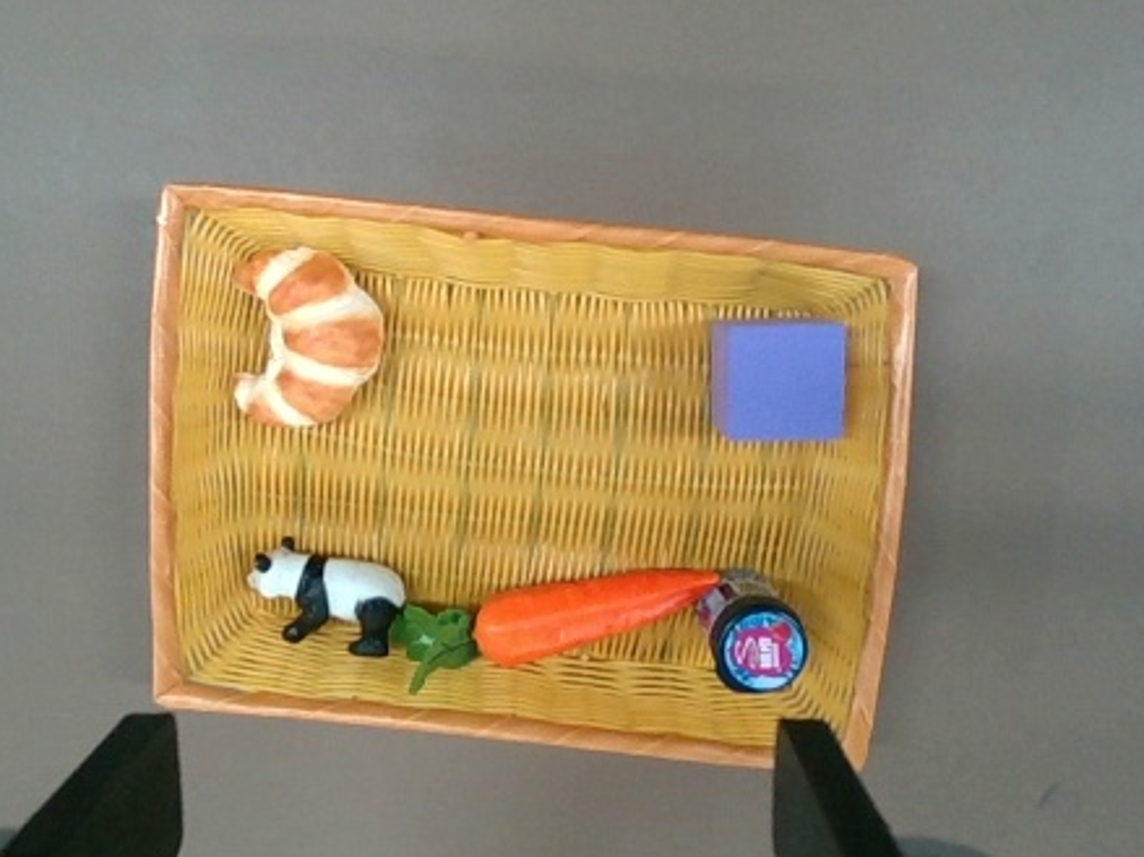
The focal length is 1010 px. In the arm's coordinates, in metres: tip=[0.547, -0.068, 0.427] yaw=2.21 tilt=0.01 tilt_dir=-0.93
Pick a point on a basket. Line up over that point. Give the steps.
Basket: at (527, 438)
Spot straight below the gripper: (534, 438)
Gap right in the picture ~ -0.004 m
Gap up in the picture ~ 0.000 m
Picture right, in the arm's axes = (cos(yaw), sin(yaw)) = (cos(2.21), sin(2.21)) = (-0.597, 0.803)
Picture up, in the arm's axes = (-sin(yaw), cos(yaw)) = (-0.803, -0.597)
Move = gap right * picture right + gap up * picture up = -0.004 * (-0.597, 0.803) + 0.000 * (-0.803, -0.597) = (0.002, -0.003) m
New position = tip + move = (0.547, -0.068) + (0.002, -0.003) = (0.549, -0.071) m
Length of the move = sqrt(0.002**2 + (-0.003)**2) = 0.004 m
Lined up before the move (within 0.02 m)? 0.004 < 0.02, so yes
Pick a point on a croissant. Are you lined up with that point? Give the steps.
Croissant: at (327, 321)
Spot straight below the gripper: (534, 438)
Gap right in the picture ~ -0.108 m
Gap up in the picture ~ 0.071 m
Picture right, in the arm's axes = (cos(yaw), sin(yaw)) = (cos(2.21), sin(2.21)) = (-0.597, 0.803)
Picture up, in the arm's axes = (-sin(yaw), cos(yaw)) = (-0.803, -0.597)
Move = gap right * picture right + gap up * picture up = -0.108 * (-0.597, 0.803) + 0.071 * (-0.803, -0.597) = (0.007, -0.129) m
New position = tip + move = (0.547, -0.068) + (0.007, -0.129) = (0.554, -0.197) m
Length of the move = sqrt(0.007**2 + (-0.129)**2) = 0.129 m
Lined up (within 0.02 m)? 0.129 >= 0.02, so no
